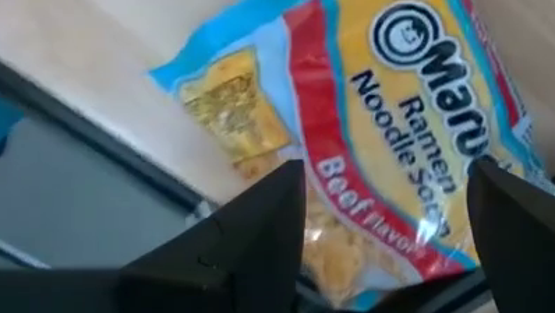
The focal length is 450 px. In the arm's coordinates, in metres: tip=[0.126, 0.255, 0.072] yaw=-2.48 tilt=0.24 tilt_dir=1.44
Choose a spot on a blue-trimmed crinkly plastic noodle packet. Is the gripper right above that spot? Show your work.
Blue-trimmed crinkly plastic noodle packet: pixel (339, 74)
Where the gripper would land: (408, 48)
Error right in the picture: about -0.021 m
Error up in the picture: about 0.005 m (measured parallel to the ground, though from here the point appears below the landing spot)
Picture right, in the arm's axes = (cos(yaw), sin(yaw)) = (cos(-2.48), sin(-2.48)) = (-0.789, -0.614)
Picture up, in the arm's axes = (-sin(yaw), cos(yaw)) = (0.614, -0.789)
Move = error right * picture right + error up * picture up = -0.021 * (-0.789, -0.614) + 0.005 * (0.614, -0.789) = (0.020, 0.009) m
Target = tip + move = (0.126, 0.255) + (0.020, 0.009) = (0.146, 0.264) m
Length of the move = sqrt(0.020^2 + 0.009^2) = 0.022 m
Lined up (within 0.02 m)? 0.022 >= 0.02, so no
